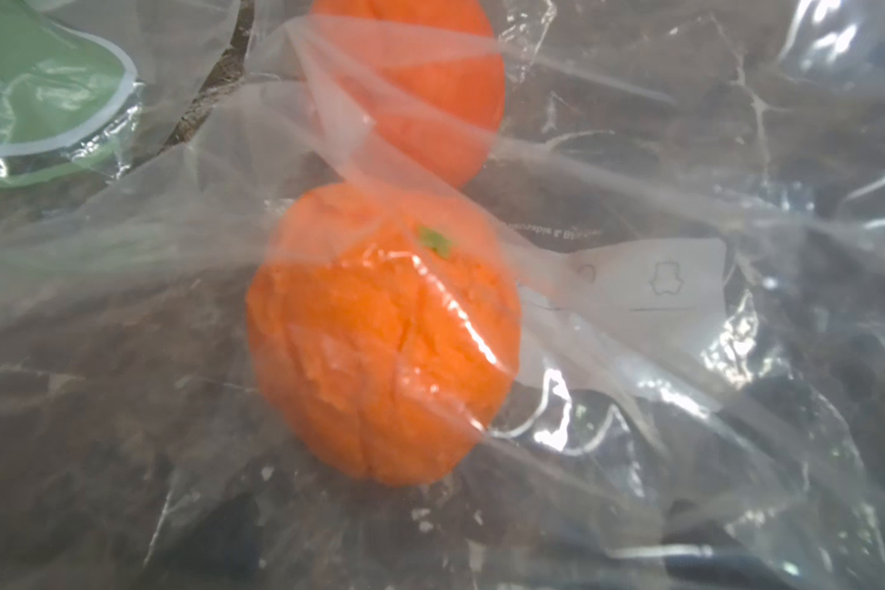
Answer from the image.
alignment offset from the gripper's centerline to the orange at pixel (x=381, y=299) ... Left: 1.8 cm, up: 4.2 cm.
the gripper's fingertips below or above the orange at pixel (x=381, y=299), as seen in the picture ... Below.
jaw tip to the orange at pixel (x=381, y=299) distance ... 5.1 cm.
